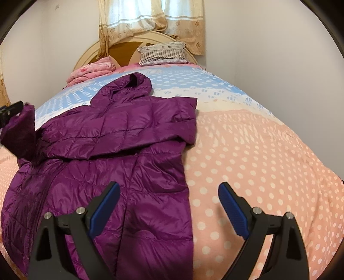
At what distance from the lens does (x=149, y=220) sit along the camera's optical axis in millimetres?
116

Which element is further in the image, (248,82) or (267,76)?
(248,82)

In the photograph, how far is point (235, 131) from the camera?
25.4 centimetres

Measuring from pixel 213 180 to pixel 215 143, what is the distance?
8.2cm

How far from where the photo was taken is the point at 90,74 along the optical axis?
1076 millimetres

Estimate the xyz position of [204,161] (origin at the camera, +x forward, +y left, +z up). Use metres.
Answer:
(0.196, -0.056, -0.022)

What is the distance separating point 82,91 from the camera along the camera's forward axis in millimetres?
671

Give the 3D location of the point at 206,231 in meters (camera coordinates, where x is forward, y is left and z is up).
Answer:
(0.117, -0.041, -0.091)

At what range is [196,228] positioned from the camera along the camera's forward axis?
0.395 feet

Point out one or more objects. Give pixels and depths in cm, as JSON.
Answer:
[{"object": "bed", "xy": [258, 155], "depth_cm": 19.4}, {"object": "purple jacket", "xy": [120, 138], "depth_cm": 21.0}, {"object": "headboard", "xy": [90, 54], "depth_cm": 125.7}]

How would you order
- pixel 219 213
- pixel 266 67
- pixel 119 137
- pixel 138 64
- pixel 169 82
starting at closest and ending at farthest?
1. pixel 219 213
2. pixel 119 137
3. pixel 169 82
4. pixel 266 67
5. pixel 138 64

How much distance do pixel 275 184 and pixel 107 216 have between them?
215 mm

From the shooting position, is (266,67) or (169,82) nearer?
(169,82)

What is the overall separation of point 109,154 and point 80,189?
73 millimetres

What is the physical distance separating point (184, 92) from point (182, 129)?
0.965 ft

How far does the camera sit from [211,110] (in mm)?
332

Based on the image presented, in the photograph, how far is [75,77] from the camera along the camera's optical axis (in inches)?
40.97

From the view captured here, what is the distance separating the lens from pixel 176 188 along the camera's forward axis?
14.3cm
